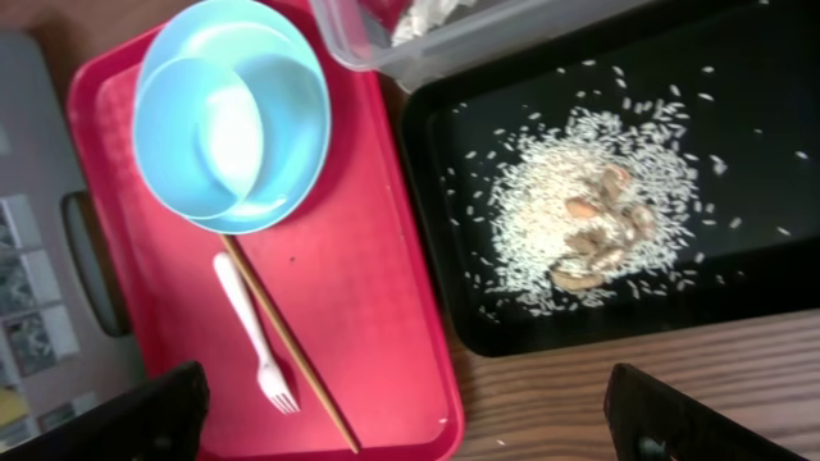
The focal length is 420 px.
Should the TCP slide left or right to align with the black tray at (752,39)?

right

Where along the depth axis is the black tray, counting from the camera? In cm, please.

24.4

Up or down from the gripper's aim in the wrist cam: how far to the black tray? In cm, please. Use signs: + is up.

7.3

